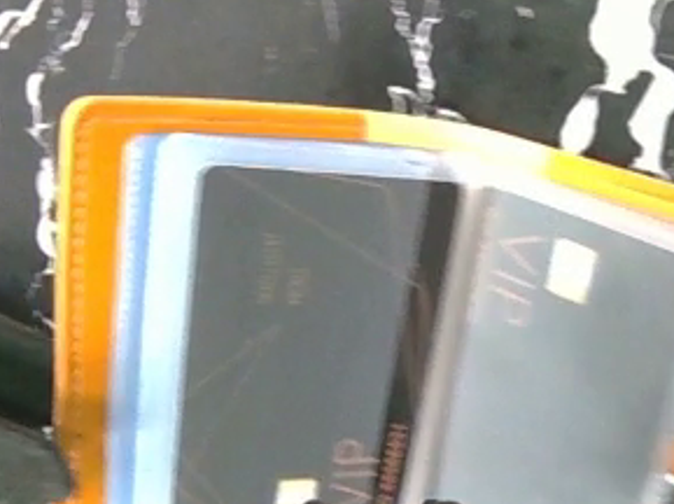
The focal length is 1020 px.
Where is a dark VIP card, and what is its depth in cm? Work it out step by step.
Position in the image: (325, 243)
Edges: (184, 354), (426, 375)
Span in pixels = sqrt((426 - 184)^2 + (375 - 354)^2) = 243 px
Physical span ≈ 5.1 cm
Depth = focal length * physical span / span in pixels = 1020 * 5.1 / 243 = 21.4 cm
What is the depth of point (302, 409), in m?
0.213
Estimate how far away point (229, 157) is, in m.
0.184
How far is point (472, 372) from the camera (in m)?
0.214
